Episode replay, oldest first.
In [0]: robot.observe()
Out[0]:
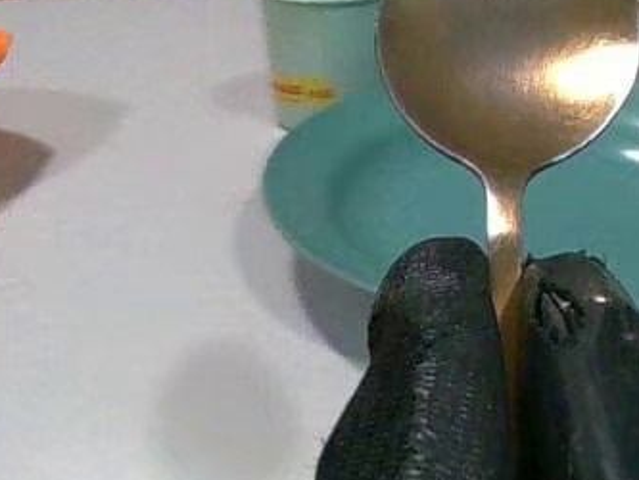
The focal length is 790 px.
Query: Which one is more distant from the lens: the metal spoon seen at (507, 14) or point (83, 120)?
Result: Point (83, 120).
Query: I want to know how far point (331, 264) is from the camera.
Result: 27.4 cm.
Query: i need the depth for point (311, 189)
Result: 33.4 cm.
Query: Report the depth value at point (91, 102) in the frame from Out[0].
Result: 51.0 cm.
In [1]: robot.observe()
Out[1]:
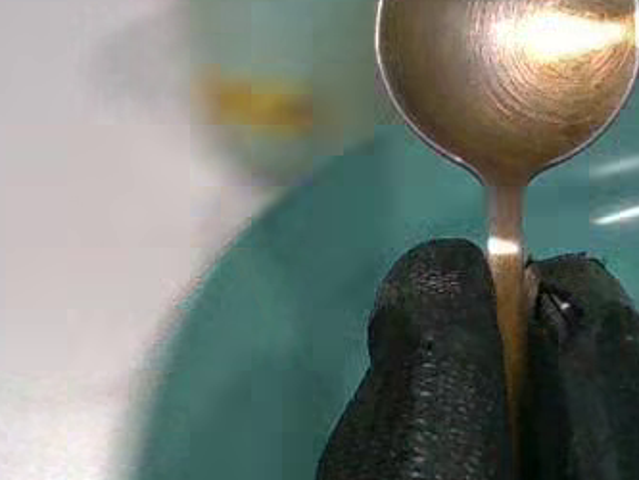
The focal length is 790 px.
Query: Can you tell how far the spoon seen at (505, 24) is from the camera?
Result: 11.7 cm.
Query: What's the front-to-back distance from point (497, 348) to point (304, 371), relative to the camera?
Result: 10.2 cm.
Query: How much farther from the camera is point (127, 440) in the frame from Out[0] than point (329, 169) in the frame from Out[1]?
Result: 5.6 cm.
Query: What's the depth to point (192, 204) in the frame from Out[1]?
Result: 24.3 cm.
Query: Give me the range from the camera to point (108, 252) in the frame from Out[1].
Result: 23.1 cm.
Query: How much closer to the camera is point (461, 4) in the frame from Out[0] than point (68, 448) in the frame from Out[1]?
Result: 6.2 cm.
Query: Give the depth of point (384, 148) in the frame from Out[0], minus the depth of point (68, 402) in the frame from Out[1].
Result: 18.2 cm.
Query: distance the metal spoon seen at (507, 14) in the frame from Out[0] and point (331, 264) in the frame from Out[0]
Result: 16.5 cm.
